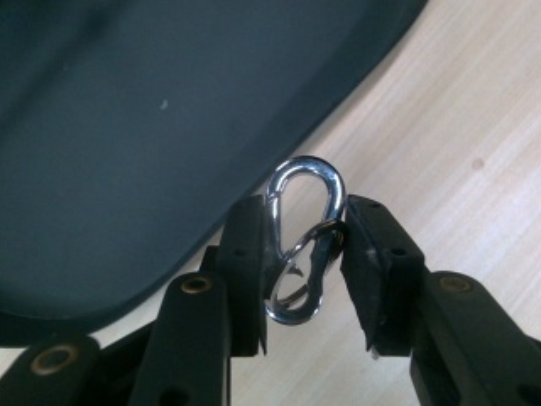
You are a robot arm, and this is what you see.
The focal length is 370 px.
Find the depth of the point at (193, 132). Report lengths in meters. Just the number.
0.175
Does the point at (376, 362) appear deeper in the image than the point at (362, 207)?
Yes
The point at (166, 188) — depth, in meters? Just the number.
0.176
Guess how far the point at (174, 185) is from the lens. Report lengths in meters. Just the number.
0.176
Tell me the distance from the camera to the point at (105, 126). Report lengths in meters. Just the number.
0.172
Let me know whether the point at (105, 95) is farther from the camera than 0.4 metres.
No
